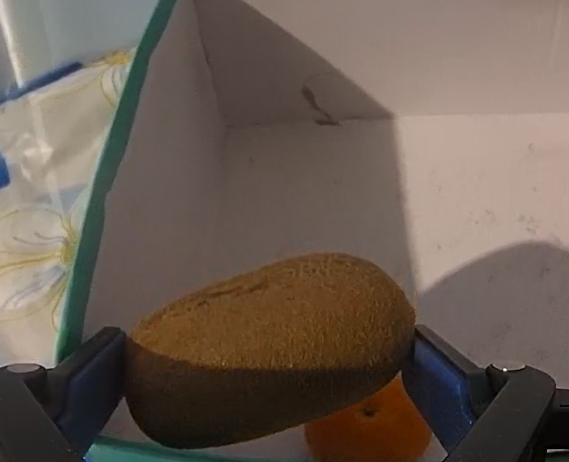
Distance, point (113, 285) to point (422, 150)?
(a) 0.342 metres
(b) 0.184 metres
(b)
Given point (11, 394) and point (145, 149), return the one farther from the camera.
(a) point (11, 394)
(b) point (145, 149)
(b)
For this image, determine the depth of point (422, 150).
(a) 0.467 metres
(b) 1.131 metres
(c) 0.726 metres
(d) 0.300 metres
(d)
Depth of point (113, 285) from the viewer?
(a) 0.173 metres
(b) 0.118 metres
(a)
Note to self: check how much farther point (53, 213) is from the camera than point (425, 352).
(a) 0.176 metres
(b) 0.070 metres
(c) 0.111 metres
(a)
